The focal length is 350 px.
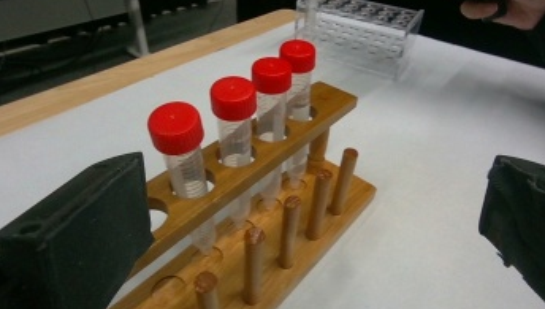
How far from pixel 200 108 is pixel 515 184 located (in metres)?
0.34

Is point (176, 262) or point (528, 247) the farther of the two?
point (176, 262)

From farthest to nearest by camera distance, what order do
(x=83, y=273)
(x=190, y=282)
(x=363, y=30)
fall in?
(x=363, y=30)
(x=190, y=282)
(x=83, y=273)

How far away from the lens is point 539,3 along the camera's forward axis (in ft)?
1.09

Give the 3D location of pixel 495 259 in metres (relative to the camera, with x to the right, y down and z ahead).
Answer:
(0.161, 0.076, 0.243)

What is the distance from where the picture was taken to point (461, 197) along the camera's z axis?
0.29m

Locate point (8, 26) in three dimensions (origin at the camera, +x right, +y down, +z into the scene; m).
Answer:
(-1.060, -0.516, 1.403)

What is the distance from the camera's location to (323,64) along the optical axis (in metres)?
0.48

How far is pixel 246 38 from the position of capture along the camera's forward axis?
1.945ft

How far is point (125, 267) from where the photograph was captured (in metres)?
0.08

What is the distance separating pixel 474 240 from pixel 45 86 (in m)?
1.83

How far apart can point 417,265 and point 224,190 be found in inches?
6.10

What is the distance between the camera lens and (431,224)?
0.27 m

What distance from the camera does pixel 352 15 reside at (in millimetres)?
448

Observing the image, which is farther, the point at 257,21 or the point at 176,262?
the point at 257,21

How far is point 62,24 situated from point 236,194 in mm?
1746

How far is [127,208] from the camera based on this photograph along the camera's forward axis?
3.15 inches

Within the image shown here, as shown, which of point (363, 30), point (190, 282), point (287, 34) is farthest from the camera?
point (287, 34)

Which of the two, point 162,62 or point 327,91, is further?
point 162,62

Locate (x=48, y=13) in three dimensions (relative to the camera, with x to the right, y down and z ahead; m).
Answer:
(-0.950, -0.599, 1.475)

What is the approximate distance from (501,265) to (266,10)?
142.3cm

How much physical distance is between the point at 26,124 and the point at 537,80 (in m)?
0.65

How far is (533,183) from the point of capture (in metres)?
0.07
